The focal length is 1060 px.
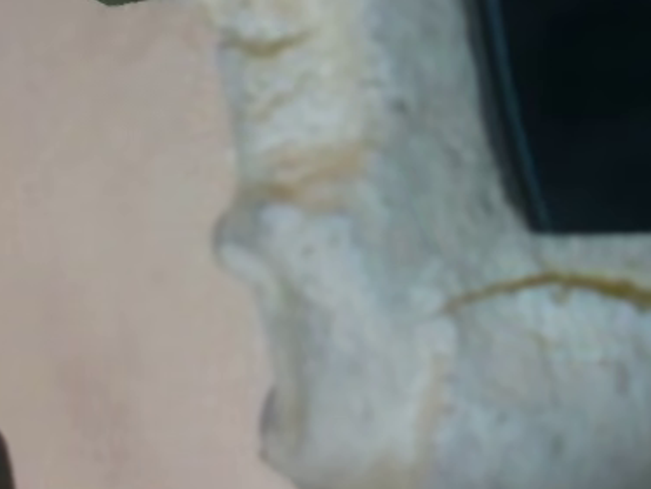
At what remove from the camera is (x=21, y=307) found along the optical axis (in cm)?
44.4

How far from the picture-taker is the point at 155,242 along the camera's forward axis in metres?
0.401

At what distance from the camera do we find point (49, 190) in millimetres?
437

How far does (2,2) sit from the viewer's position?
1.505 feet

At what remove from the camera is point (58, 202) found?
43.4 cm
